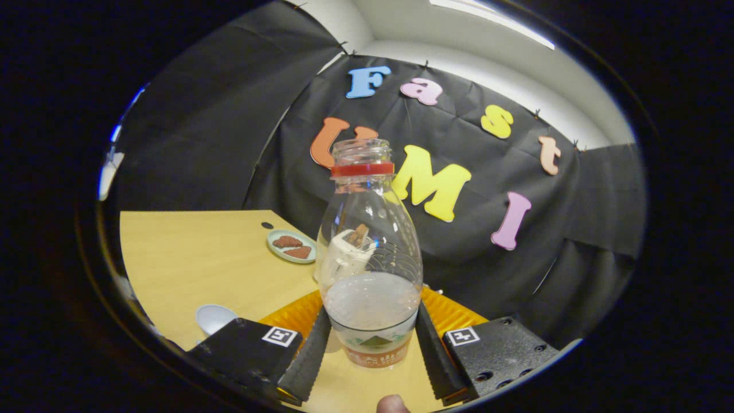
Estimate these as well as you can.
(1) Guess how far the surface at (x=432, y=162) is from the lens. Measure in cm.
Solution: 80.8 cm.
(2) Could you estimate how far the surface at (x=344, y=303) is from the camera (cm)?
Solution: 9.1 cm.
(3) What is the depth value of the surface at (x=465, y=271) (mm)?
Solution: 749 mm.
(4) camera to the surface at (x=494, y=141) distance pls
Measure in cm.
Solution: 75.4 cm.
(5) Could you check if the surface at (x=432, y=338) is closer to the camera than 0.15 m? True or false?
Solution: True.
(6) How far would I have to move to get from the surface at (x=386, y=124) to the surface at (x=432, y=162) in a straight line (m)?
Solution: 0.335 m.
